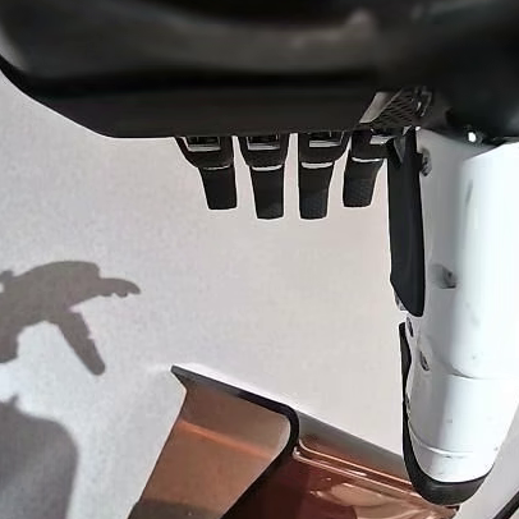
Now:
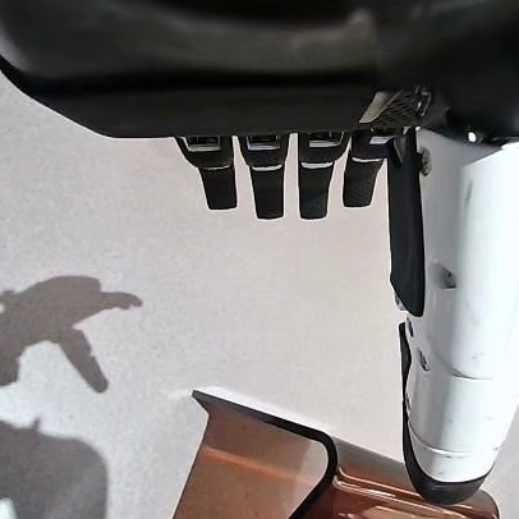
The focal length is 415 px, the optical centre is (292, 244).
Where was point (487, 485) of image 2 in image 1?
hidden
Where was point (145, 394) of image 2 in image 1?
[123, 366]
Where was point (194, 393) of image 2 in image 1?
[173, 368]
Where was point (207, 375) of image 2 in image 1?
[188, 352]
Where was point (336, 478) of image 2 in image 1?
[296, 450]
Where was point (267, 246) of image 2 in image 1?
[255, 228]
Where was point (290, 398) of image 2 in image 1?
[269, 379]
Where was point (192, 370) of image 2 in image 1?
[173, 346]
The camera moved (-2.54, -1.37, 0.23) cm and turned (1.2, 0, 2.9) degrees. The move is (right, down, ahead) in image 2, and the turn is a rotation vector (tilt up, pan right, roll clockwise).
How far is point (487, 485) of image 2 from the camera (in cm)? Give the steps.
In image 1: hidden, so can't triangulate
Depth: about 100.4 cm
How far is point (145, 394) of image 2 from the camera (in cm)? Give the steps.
In image 1: (123, 366)
Lens distortion: small
With the camera's turn undone = (123, 366) rotated by (-1.2, 0, -2.9) degrees = (129, 384)
Parallax in x = 129 - 145 = -16 px
Pixels from centre = 129 - 292 = -163 px
Depth = (focal length * move right - pixels from centre * move ahead) / parallax = (415 * (-2.54) - (-163) * 0.23) / (-16) = (-1054.1 - (-37.49)) / (-16) = -1016.61 / (-16) = 63.5 cm
